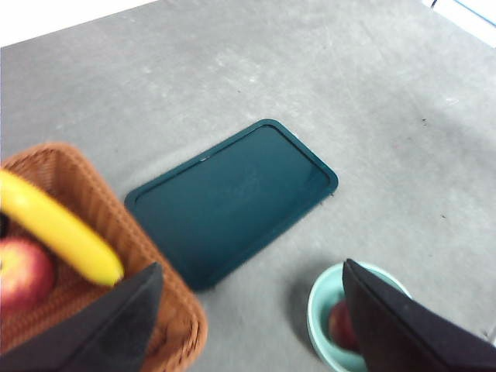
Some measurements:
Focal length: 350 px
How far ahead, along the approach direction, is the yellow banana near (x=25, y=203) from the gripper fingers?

Estimated 8.9 inches.

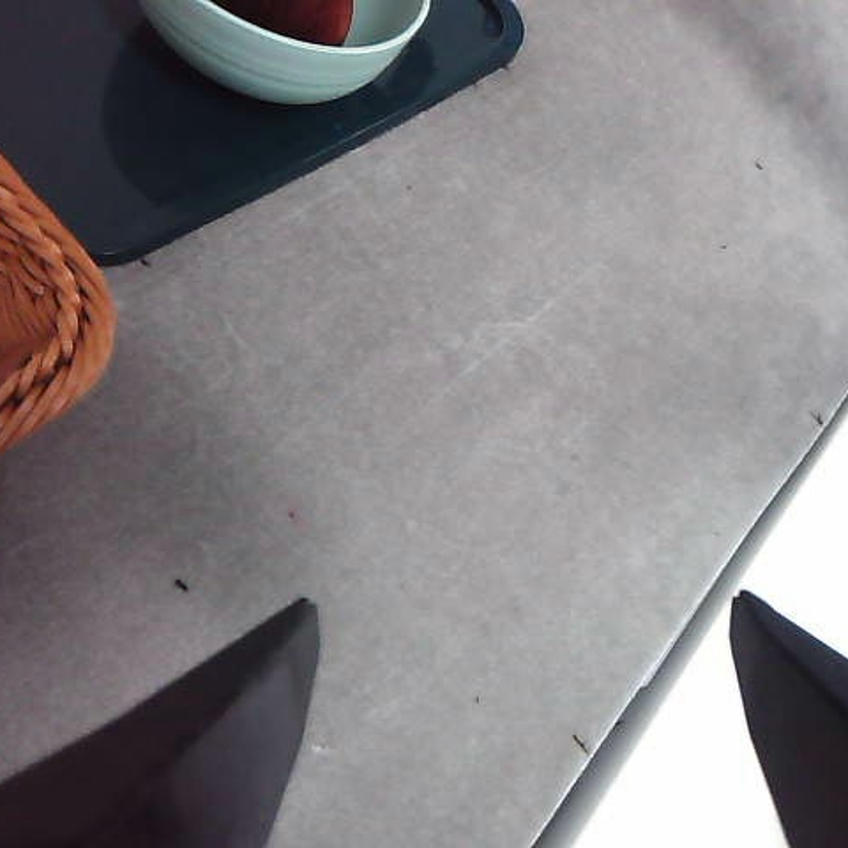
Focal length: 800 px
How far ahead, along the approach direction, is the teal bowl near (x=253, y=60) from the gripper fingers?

Estimated 8.3 inches.

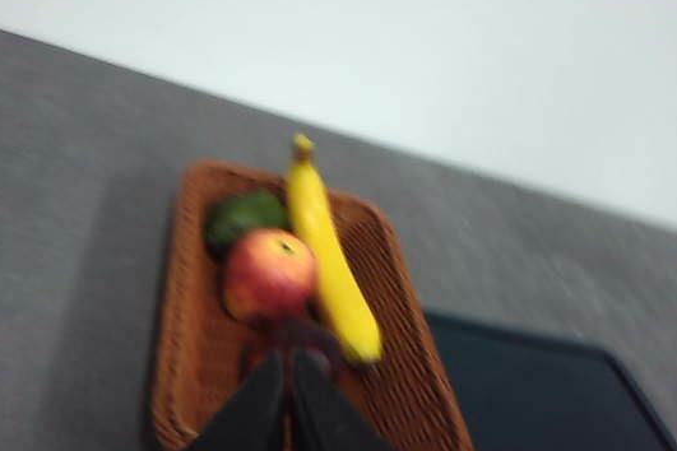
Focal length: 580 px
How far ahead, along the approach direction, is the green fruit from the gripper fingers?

Estimated 13.2 inches.

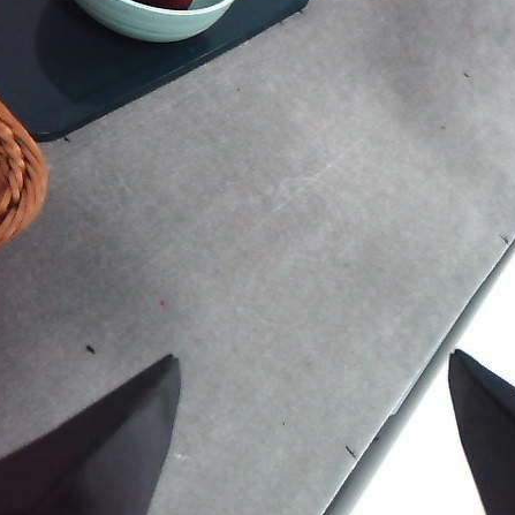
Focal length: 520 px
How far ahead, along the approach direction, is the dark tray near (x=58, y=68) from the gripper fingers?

Estimated 8.8 inches.

